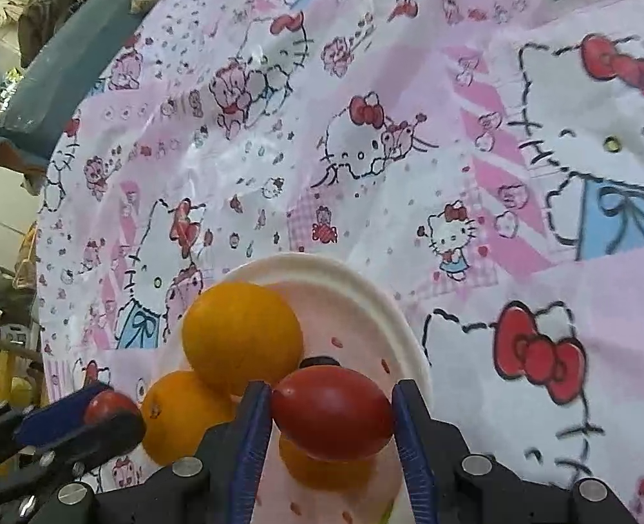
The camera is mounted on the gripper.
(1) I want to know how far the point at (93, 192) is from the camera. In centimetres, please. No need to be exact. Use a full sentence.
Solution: The depth of the point at (93, 192) is 41cm.
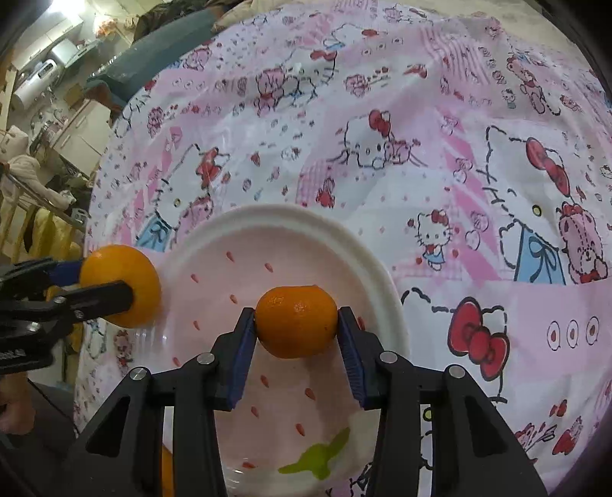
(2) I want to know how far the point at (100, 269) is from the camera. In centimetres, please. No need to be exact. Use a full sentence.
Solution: The depth of the point at (100, 269) is 11cm.
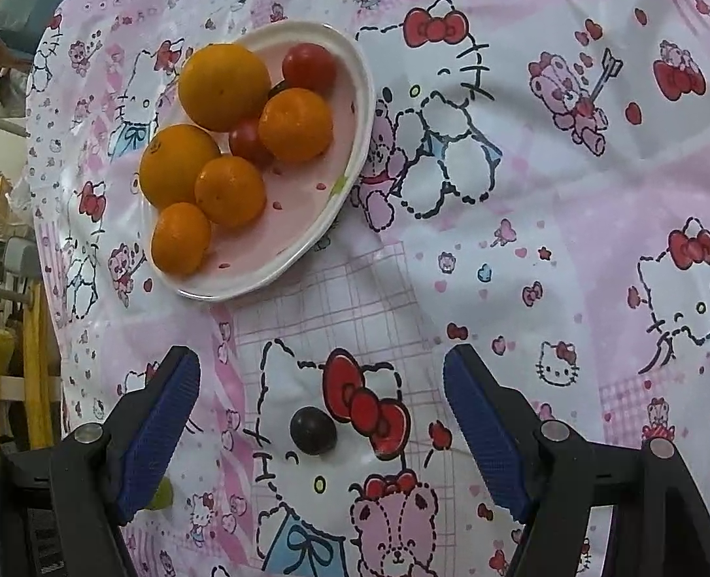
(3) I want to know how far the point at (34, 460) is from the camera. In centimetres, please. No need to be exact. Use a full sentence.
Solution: The depth of the point at (34, 460) is 6cm.
